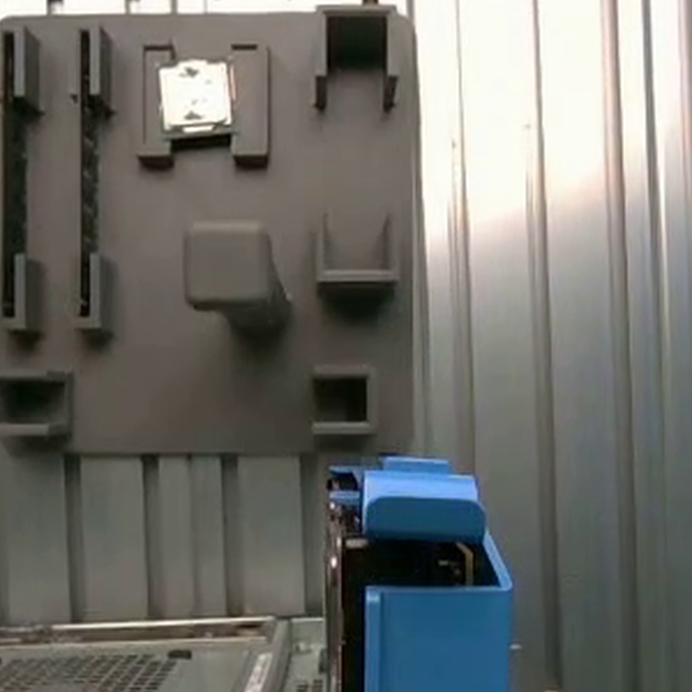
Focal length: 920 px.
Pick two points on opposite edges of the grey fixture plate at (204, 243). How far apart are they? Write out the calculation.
Physical size ≈ 21.6 cm
Edge pixels: (204, 14), (204, 450)
Apparent size = 450 − 14 = 436 px
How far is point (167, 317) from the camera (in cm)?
45.2
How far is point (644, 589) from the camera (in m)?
0.459
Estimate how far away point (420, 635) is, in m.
0.115
